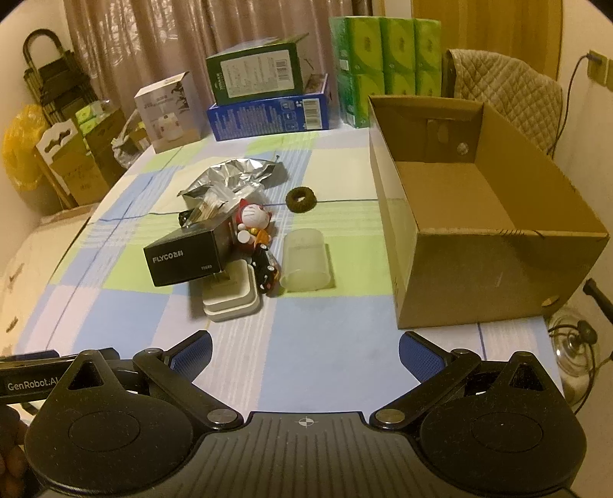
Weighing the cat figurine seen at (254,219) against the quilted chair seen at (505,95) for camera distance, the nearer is the cat figurine.
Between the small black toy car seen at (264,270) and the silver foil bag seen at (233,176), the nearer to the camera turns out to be the small black toy car.
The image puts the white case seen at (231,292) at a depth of 0.300 meters.
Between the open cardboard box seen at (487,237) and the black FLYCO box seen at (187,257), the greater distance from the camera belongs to the black FLYCO box.
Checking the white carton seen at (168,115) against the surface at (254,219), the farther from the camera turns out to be the white carton seen at (168,115).
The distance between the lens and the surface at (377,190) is 0.392 meters.
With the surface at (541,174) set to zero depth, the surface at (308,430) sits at -0.201 meters.
